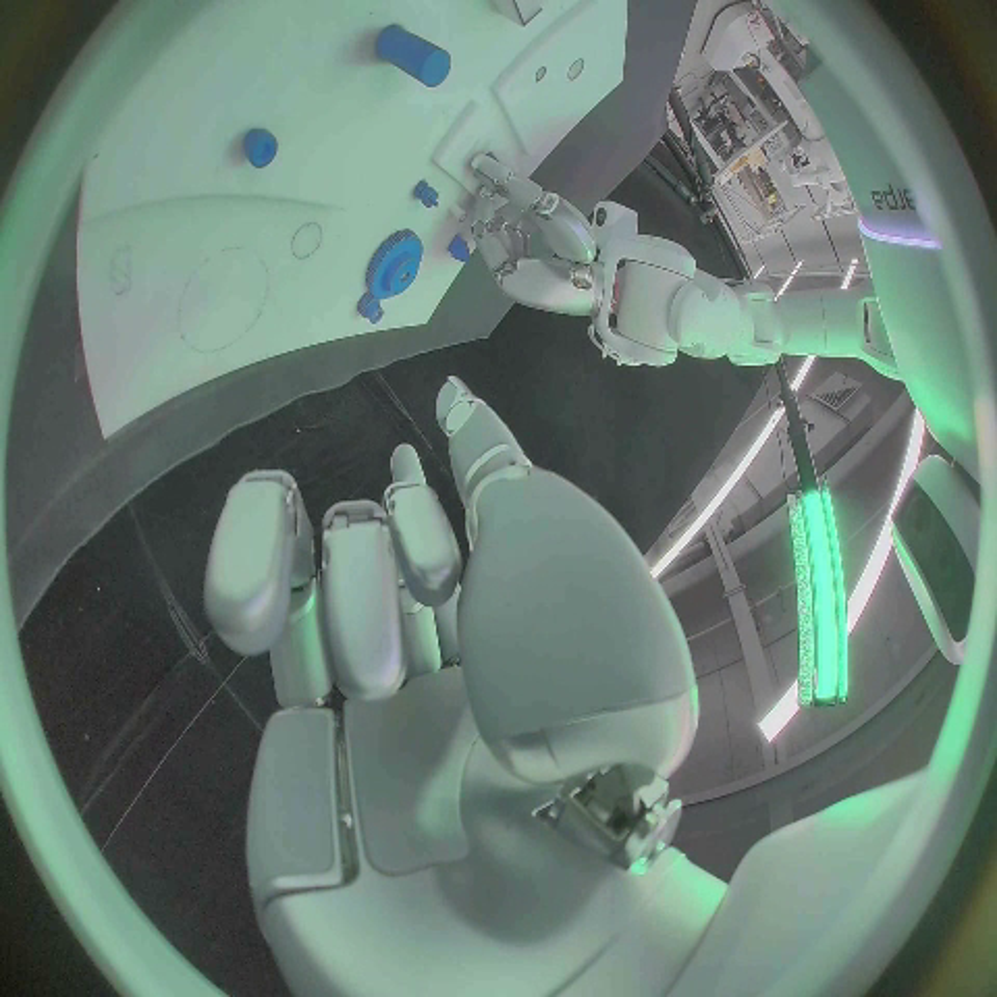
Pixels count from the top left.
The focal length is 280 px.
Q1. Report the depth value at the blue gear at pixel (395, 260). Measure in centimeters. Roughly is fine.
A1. The blue gear at pixel (395, 260) has a depth from the camera of 21 centimeters.

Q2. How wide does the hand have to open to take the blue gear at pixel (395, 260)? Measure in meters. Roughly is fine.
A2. The span of the blue gear at pixel (395, 260) from edge to edge is 0.06 meters.

